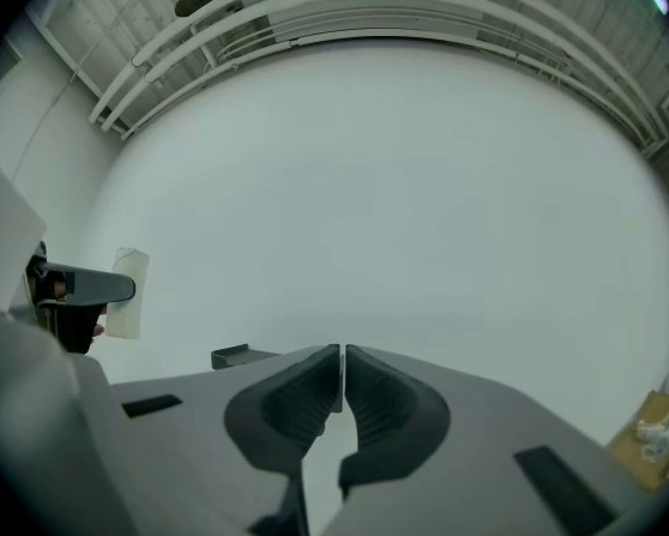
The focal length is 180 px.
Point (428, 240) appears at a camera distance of 286 millimetres.
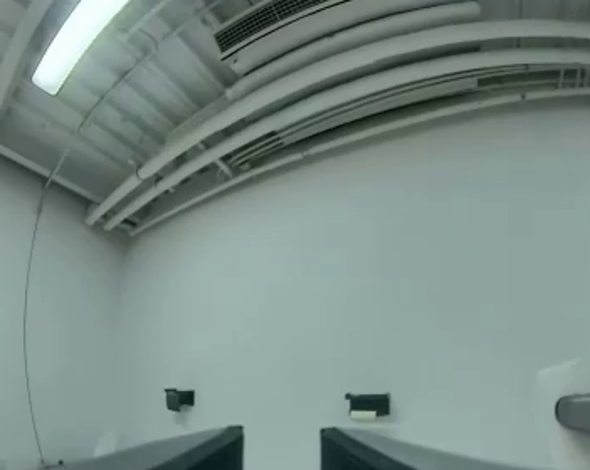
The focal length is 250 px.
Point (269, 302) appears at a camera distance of 1359 millimetres.
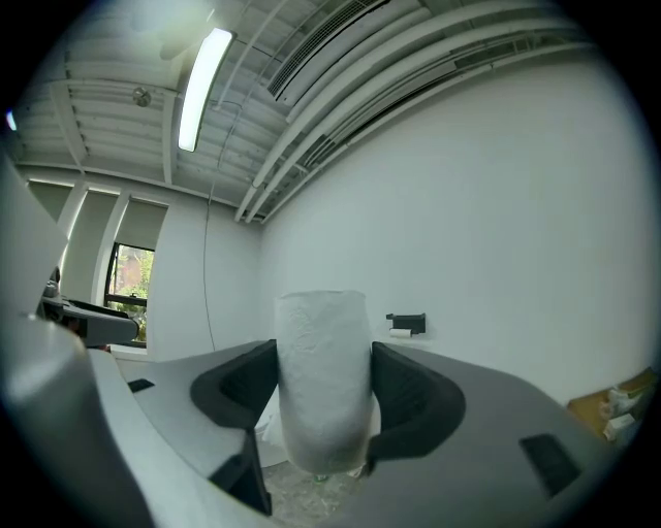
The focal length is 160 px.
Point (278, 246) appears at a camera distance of 2027 millimetres.
